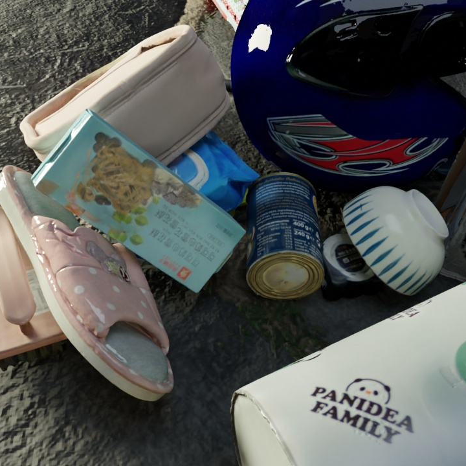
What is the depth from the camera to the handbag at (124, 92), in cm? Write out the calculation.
Edge pixels: (37, 158), (210, 51)
Physical size across the view ≈ 21.5 cm
Size in pixels = √((210 − 37)² + (158 − 51)²) = 203 px
Focal length ≈ 590 px
Distance from the camera = focal length × physical size ÷ size in pixels = 590 × 21.5 ÷ 203 = 62.5 cm
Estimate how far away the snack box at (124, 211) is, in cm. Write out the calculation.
Edge pixels: (57, 144), (222, 267)
Physical size across the view ≈ 18.0 cm
Size in pixels = √((222 − 57)² + (267 − 144)²) = 206 px
Distance from the camera = focal length × physical size ÷ size in pixels = 590 × 18.0 ÷ 206 = 51.6 cm
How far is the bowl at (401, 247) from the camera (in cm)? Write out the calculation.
Edge pixels: (365, 191), (432, 280)
Physical size across the view ≈ 11.3 cm
Size in pixels = √((432 − 365)² + (280 − 191)²) = 111 px
Distance from the camera = focal length × physical size ÷ size in pixels = 590 × 11.3 ÷ 111 = 60.1 cm
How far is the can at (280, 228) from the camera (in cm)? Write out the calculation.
Edge pixels: (284, 172), (284, 300)
Physical size across the view ≈ 12.8 cm
Size in pixels = 300 − 172 = 128 px
Distance from the camera = focal length × physical size ÷ size in pixels = 590 × 12.8 ÷ 128 = 59.0 cm
